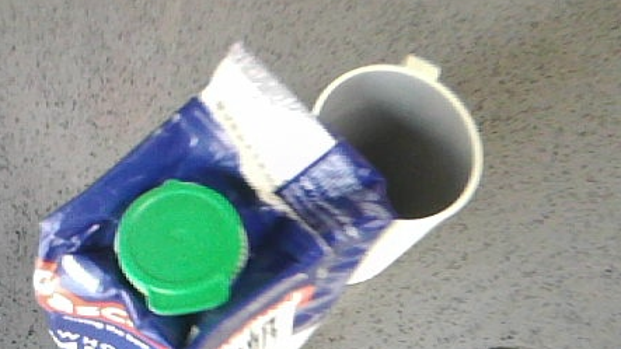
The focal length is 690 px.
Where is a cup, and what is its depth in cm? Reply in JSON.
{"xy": [396, 115], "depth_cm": 35.6}
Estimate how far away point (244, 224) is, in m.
0.183
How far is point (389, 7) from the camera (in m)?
0.482
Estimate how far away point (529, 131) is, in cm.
46.1
